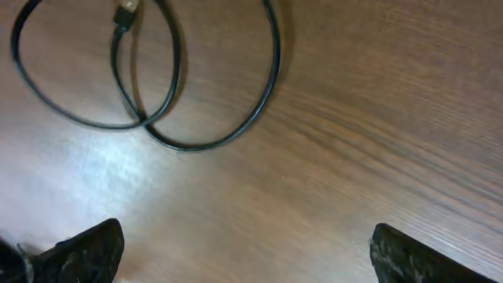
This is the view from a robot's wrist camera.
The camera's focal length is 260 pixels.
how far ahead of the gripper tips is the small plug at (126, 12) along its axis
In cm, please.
18.8

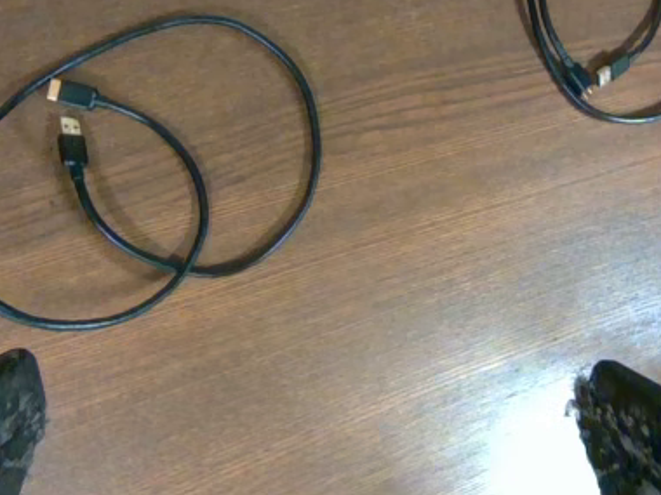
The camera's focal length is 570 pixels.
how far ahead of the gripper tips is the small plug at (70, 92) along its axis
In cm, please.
26.2

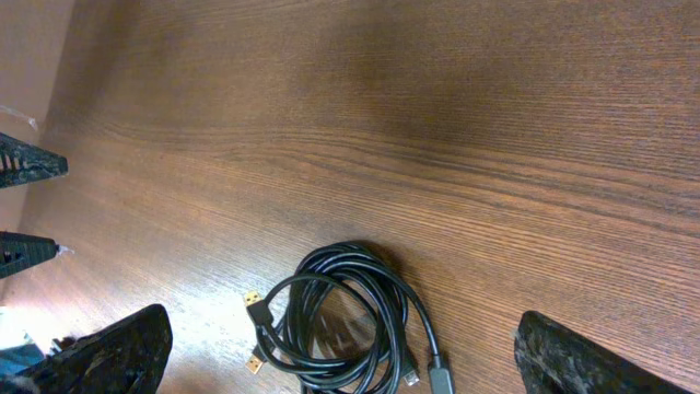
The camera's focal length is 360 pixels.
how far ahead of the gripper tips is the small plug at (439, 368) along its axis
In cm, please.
9.4

